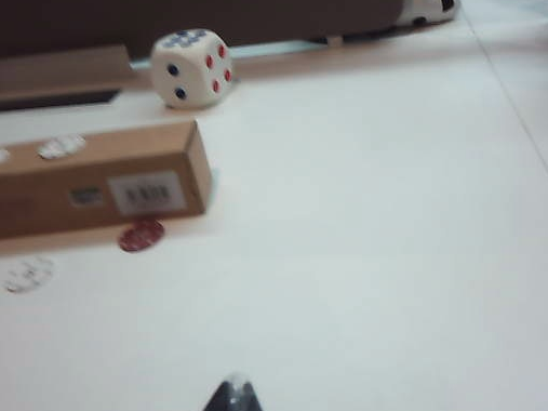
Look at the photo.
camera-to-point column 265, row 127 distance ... 56.6 cm.
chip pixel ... column 141, row 236
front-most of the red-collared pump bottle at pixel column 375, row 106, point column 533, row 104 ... Not in frame.
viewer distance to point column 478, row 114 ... 51.1 cm.
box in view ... Y.
